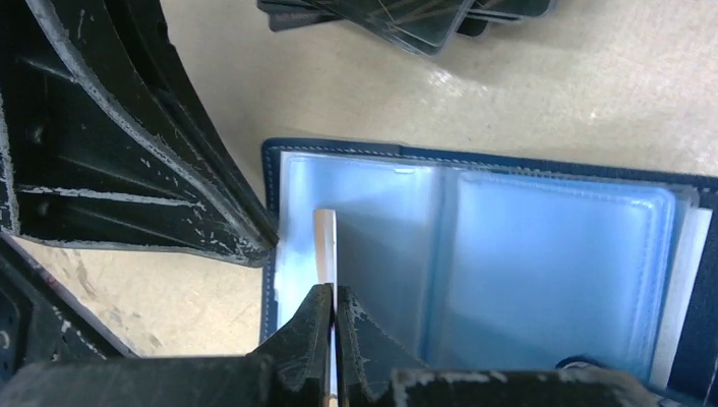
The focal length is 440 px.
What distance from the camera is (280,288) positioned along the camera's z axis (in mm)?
191

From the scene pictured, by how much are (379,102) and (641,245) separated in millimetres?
93

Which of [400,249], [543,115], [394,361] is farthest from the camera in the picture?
[400,249]

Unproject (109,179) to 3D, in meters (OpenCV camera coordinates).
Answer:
(-0.077, -0.007, 0.134)

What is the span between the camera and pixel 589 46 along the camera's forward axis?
13.0 cm

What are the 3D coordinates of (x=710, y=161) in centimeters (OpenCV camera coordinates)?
(9.2, -1.1, 11.9)

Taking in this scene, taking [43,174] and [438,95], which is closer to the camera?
[43,174]

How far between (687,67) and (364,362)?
0.114m

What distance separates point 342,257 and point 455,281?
46 mm

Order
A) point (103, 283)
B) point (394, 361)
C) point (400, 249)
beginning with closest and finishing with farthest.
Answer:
point (394, 361)
point (400, 249)
point (103, 283)

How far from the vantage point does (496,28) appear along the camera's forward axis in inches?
5.56

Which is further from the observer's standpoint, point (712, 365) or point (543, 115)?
point (543, 115)

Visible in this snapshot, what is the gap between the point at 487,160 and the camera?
14.5 centimetres

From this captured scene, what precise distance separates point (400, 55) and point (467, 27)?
3.4 centimetres

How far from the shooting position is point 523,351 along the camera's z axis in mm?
129

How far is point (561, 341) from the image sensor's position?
0.124 metres

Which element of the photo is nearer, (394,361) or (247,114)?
(394,361)

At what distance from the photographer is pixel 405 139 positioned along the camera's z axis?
159 mm

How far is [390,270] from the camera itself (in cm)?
16.0

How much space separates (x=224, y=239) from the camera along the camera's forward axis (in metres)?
0.153

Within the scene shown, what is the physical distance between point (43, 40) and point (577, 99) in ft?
0.468

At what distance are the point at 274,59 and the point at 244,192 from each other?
0.213 feet

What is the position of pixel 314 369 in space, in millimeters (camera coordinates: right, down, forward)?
(-8, 29, 76)
